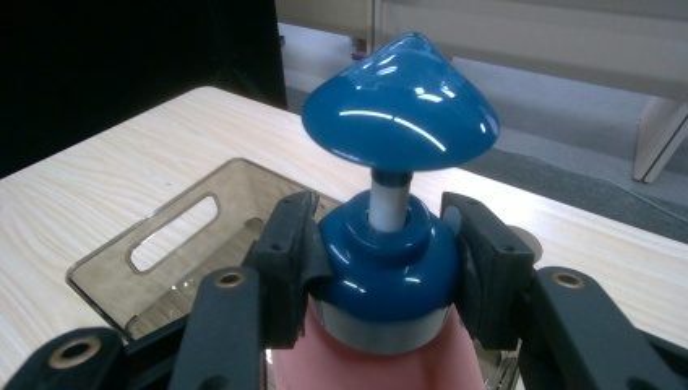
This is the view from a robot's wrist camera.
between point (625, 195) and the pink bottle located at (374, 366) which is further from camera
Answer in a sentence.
Point (625, 195) is the farther one.

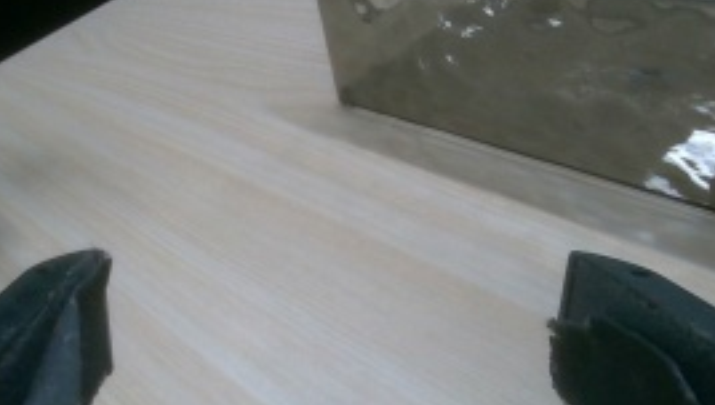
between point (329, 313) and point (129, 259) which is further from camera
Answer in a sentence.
Point (129, 259) is the farther one.

